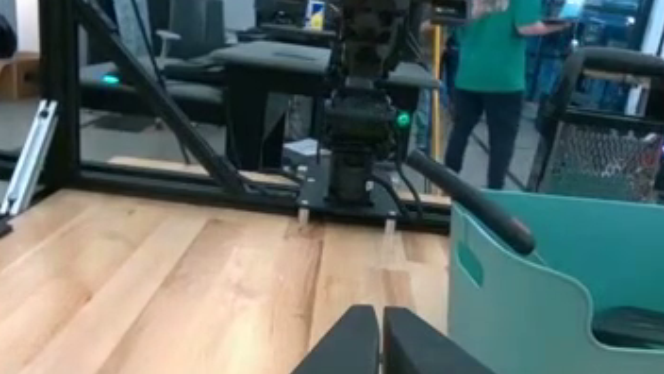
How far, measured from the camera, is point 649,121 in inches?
23.79

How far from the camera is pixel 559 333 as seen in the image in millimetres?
357

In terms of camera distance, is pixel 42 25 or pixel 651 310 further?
pixel 42 25

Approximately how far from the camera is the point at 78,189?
30.50 inches

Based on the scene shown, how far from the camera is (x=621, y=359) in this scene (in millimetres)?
359

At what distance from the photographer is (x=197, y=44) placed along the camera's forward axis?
5.433 m

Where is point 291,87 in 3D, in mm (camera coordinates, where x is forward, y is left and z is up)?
(1215, 80, 192)

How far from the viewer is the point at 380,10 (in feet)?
1.873

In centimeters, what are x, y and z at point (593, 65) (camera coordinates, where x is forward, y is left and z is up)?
(61.2, -25.8, 11.9)

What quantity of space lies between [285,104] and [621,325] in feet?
3.268

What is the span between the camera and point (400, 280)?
0.613m

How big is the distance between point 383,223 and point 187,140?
264 mm

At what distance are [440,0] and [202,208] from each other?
0.373m

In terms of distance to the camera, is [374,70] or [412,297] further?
[374,70]

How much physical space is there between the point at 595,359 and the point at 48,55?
2.179 ft

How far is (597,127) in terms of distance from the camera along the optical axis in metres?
0.608

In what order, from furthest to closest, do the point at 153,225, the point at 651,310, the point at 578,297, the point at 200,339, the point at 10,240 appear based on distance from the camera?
the point at 153,225 → the point at 10,240 → the point at 651,310 → the point at 200,339 → the point at 578,297

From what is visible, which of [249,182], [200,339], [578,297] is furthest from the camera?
[249,182]

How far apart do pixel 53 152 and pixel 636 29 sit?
5.762m

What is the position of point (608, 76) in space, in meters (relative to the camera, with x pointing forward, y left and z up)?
(0.616, -0.275, 0.109)

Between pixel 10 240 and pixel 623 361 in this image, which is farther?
pixel 10 240

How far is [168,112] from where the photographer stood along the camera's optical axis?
2.452 feet

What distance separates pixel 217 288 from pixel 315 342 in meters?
0.122
